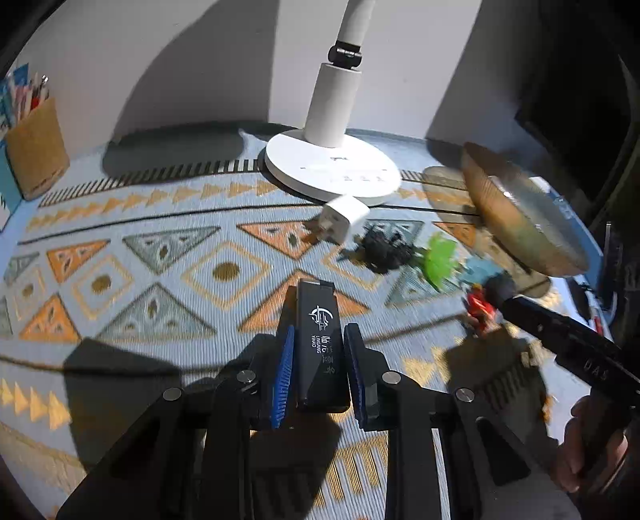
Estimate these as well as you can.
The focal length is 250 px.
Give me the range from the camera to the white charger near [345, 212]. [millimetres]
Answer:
176 millimetres
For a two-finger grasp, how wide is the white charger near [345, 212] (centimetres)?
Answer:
2.8 centimetres
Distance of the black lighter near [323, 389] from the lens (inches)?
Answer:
3.9 inches
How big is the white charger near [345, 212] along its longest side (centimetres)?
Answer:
4.3 centimetres
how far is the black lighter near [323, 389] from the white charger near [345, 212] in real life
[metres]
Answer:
0.123 metres
